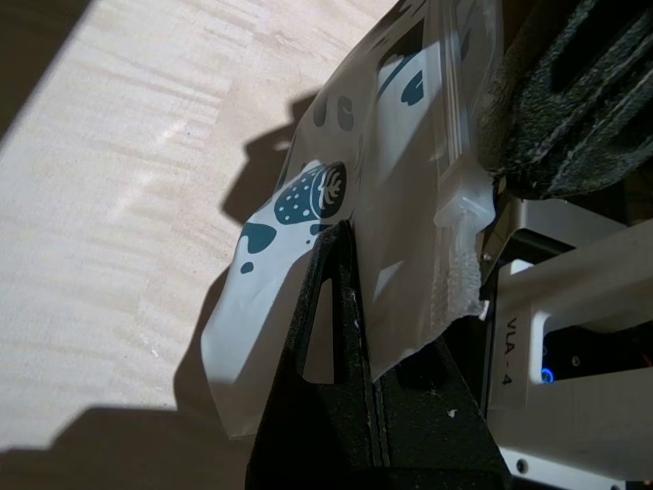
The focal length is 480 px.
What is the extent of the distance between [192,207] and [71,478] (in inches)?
4.77

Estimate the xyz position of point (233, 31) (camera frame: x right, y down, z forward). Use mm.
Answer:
(-52, -120, 268)

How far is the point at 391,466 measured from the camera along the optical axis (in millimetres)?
68

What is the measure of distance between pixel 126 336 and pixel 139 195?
65 millimetres

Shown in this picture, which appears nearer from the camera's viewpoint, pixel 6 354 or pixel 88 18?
pixel 6 354

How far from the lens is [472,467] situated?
0.223 ft

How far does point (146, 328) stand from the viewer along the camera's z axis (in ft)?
0.652

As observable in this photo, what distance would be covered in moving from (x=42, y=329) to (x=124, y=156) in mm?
85

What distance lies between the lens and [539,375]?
0.399 m

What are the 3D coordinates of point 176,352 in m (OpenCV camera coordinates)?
(-0.064, 0.046, 0.200)

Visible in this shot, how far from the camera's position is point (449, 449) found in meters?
0.070

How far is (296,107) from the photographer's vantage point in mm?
268

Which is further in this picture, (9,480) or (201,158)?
(201,158)

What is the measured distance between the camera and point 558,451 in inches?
14.71

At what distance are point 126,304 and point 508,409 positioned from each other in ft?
1.125

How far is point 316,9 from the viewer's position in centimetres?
29.8
